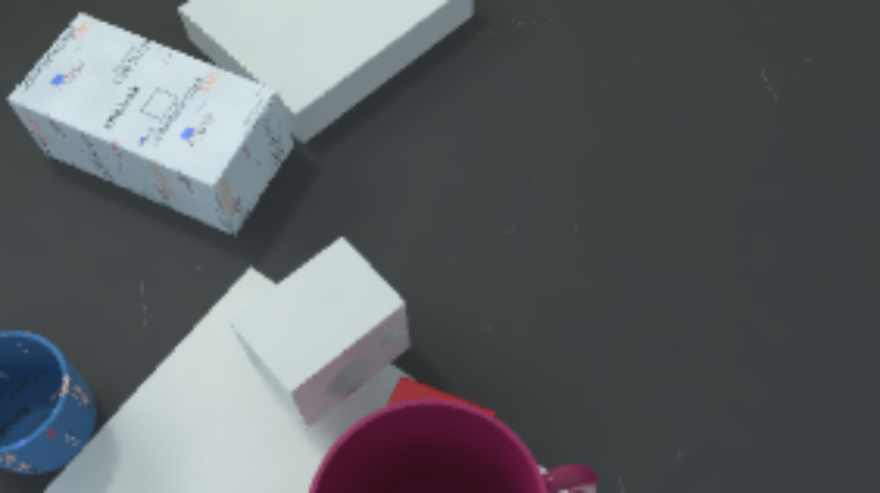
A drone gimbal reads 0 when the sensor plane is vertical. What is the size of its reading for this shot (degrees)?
62°

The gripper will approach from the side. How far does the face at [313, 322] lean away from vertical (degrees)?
90°

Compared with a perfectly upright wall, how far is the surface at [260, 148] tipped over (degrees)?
1°

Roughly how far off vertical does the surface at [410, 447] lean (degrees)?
2°

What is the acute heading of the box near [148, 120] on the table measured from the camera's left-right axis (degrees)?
26°

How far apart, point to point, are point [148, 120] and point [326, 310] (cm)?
16.0 cm

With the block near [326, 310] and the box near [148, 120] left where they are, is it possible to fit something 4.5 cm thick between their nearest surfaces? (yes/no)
yes

